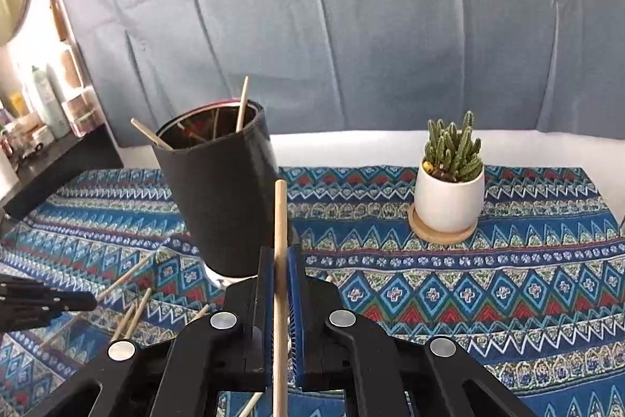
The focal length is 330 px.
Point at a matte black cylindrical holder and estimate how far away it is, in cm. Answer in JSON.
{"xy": [222, 179], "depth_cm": 26.3}
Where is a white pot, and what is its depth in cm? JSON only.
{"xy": [450, 208], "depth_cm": 28.6}
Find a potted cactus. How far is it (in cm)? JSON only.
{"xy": [450, 179], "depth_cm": 29.0}
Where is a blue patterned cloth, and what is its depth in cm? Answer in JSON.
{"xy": [512, 280], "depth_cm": 23.8}
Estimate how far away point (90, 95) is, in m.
0.714
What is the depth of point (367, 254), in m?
0.322
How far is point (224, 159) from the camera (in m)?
0.255
